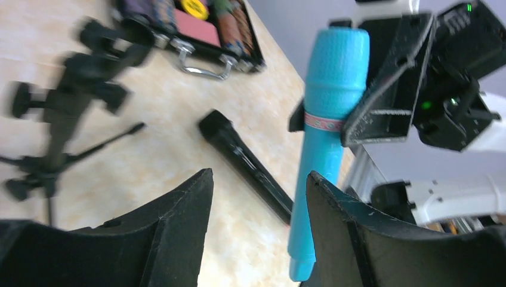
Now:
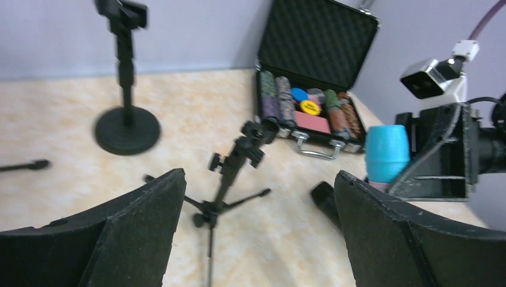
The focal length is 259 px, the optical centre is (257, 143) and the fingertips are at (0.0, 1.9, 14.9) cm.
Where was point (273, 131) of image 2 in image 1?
[145, 45]
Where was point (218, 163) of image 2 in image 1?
[31, 104]
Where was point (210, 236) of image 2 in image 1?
[49, 207]
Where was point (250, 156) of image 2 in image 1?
[101, 95]
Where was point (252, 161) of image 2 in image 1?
[106, 103]
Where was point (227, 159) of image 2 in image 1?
[51, 96]
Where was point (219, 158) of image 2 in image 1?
[32, 94]
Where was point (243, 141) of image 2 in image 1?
[82, 64]
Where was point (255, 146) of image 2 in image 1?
[109, 74]
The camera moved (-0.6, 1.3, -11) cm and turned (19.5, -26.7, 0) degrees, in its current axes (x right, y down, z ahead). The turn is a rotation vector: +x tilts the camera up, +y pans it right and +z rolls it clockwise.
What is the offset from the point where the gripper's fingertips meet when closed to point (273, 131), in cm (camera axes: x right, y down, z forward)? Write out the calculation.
Same point in image 1: (145, 45)
Lens distortion: small, but the point shifts too little to triangulate reliably
Estimated depth ≈ 30.8 cm
Right of the camera = (x - centre x) · depth / focal length = (273 - 257) · 30.8 / 259 = 1.9 cm
Down from the camera = (y - centre y) · depth / focal length = (131 - 143) · 30.8 / 259 = -1.4 cm
From the fingertips = (right, down, depth) - fingertips = (1.9, -1.4, 30.8) - (0.0, 1.9, 14.9) = (1.9, -3.3, 15.9) cm
If I closed now, would that point be between the fingertips? no
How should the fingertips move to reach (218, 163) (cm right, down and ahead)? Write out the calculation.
Same point in image 1: (31, 104)
Lens distortion: small
With the camera's turn undone = (31, 104) rotated by (-19.5, 26.7, 0) degrees = (190, 193)
Parallax in y = 193 - 163 = 30 px
Pixels from centre = 193 - 143 = 50 px
Depth = (focal length · move down - pixels from centre · move ahead) / parallax = (259 · 1.3 - 50 · (-11)) / 30 = (336.7 - (-550)) / 30 = 886.7 / 30 = 29.6 cm
Right of the camera = (x - centre x) · depth / focal length = (218 - 257) · 29.6 / 259 = -4.5 cm
Down from the camera = (y - centre y) · depth / focal length = (163 - 143) · 29.6 / 259 = 2.3 cm
From the fingertips = (right, down, depth) - fingertips = (-4.5, 2.3, 29.6) - (0.0, 1.9, 14.9) = (-4.5, 0.4, 14.7) cm
If I closed now, would that point be between the fingertips? no
